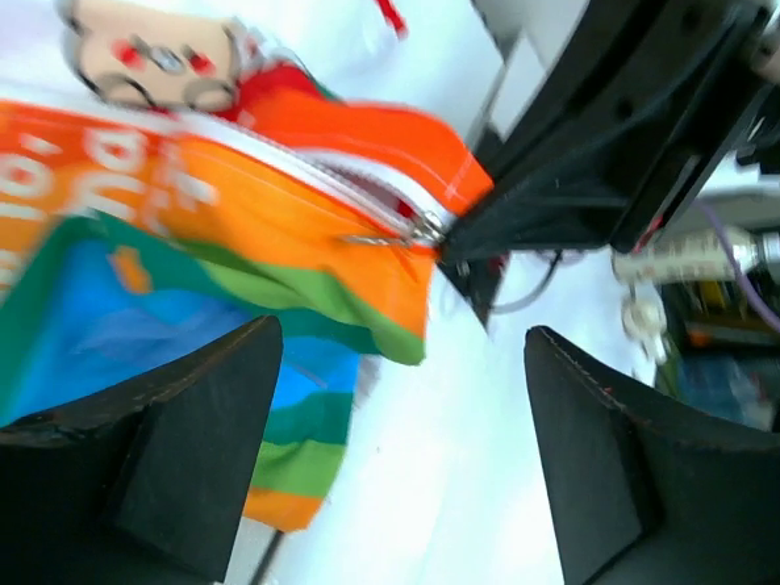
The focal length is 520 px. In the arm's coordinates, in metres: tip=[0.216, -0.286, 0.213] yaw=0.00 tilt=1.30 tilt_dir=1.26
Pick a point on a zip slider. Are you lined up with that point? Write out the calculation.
Zip slider: pixel (428, 230)
Going straight down, the gripper lands at: (136, 368)
Gap right in the picture ≈ 0.025 m
Gap up in the picture ≈ 0.041 m
Picture right, in the arm's axes = (cos(yaw), sin(yaw)) = (cos(0.00), sin(0.00)) = (1.000, 0.000)
Picture up, in the arm's axes = (-sin(yaw), cos(yaw)) = (0.000, 1.000)
Move = gap right × picture right + gap up × picture up = 0.025 × (1.000, 0.000) + 0.041 × (0.000, 1.000) = (0.025, 0.041) m
New position = tip + move = (0.216, -0.286) + (0.025, 0.041) = (0.241, -0.245) m
Length of the move = √(0.025² + 0.041²) = 0.048 m
Lined up (within 0.02 m)? 0.048 ≥ 0.02, so no
